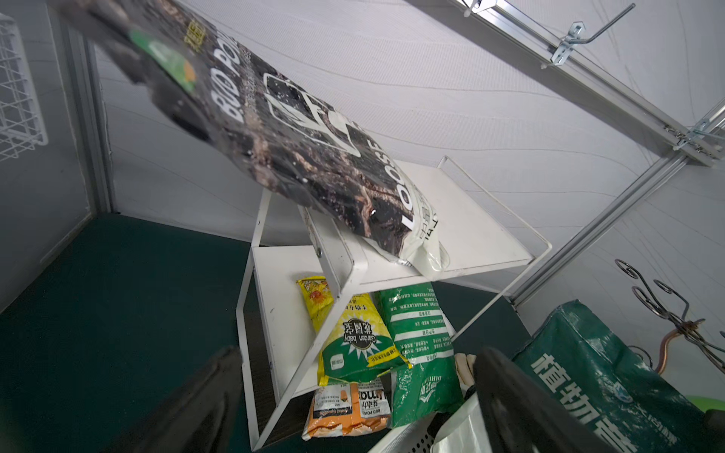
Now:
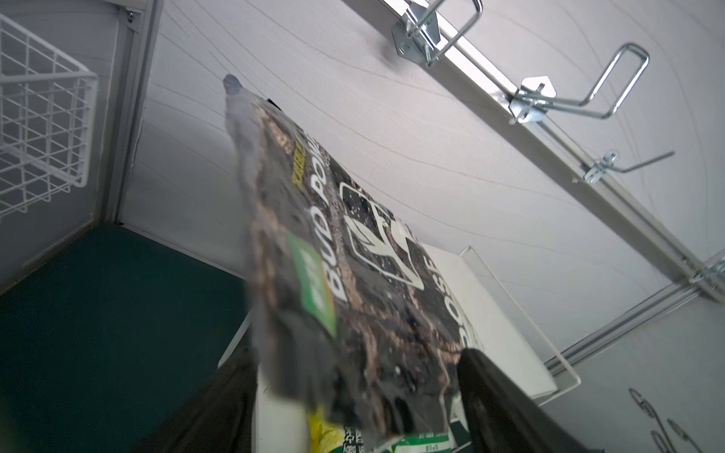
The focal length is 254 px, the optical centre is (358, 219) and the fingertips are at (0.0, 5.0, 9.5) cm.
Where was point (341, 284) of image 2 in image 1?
[241, 116]
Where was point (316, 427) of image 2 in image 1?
[313, 307]
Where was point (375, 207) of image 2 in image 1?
[307, 96]
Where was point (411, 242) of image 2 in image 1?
[353, 128]
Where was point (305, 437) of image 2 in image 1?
[306, 320]
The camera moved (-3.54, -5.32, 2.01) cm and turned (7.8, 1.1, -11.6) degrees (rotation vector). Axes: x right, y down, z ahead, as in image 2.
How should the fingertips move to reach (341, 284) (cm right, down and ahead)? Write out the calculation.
Match in image 1: (241, 116)
Lens distortion: small
Corrected for the turn = (241, 116) rotated by (-7.8, -1.1, 11.6) degrees = (260, 133)
Parallax in y = 133 - 284 = -151 px
Pixels from centre = 133 - 219 = -86 px
Depth = (focal length * move down - pixels from centre * move ahead) / parallax = (254 * (-5.32) - (-86) * 2.01) / (-151) = (-1351.28 - (-172.86)) / (-151) = -1178.42 / (-151) = 7.8 cm
Right of the camera = (x - centre x) * depth / focal length = (341 - 358) * 7.8 / 254 = -0.5 cm
Down from the camera = (y - centre y) * depth / focal length = (284 - 219) * 7.8 / 254 = 2.0 cm
From the fingertips = (right, down, depth) - fingertips = (-0.5, 2.0, 7.8) - (0.0, 5.0, 9.5) = (-0.5, -3.0, -1.7) cm
Would closing now pinch that exact spot? no
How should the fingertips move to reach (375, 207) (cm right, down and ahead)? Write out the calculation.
Match in image 1: (307, 96)
Lens distortion: small, but non-square pixels can throw off triangulation
Depth: about 15.7 cm
Right of the camera = (x - centre x) * depth / focal length = (375 - 358) * 15.7 / 254 = 1.1 cm
Down from the camera = (y - centre y) * depth / focal length = (207 - 219) * 15.7 / 254 = -0.7 cm
From the fingertips = (right, down, depth) - fingertips = (1.1, -0.7, 15.7) - (0.0, 5.0, 9.5) = (1.1, -5.7, 6.2) cm
Would closing now pinch that exact spot? no
